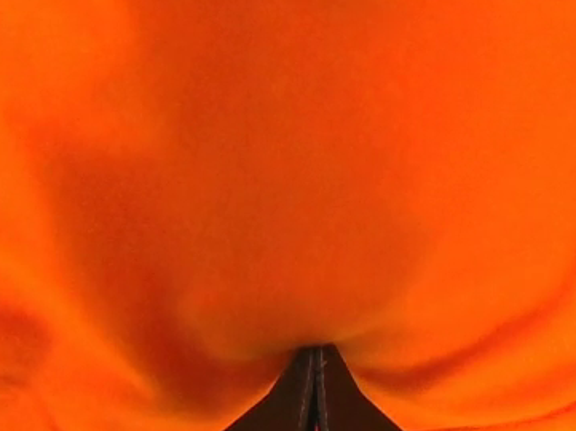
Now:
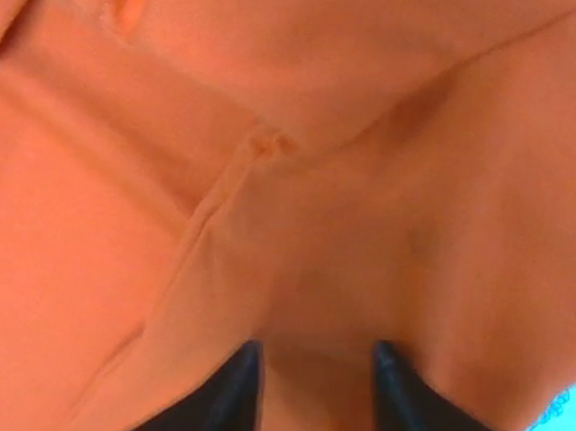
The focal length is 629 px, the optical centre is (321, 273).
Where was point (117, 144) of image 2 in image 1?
out of view
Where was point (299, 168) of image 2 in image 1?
out of view
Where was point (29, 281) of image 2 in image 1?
out of view
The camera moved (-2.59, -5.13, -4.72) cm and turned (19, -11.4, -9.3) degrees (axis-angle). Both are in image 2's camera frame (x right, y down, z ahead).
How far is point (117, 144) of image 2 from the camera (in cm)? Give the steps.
Match in image 1: out of view, so can't triangulate
Estimated depth ≈ 15.1 cm
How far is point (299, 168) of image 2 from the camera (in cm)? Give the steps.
Match in image 1: out of view, so can't triangulate
Estimated depth ≈ 14.0 cm
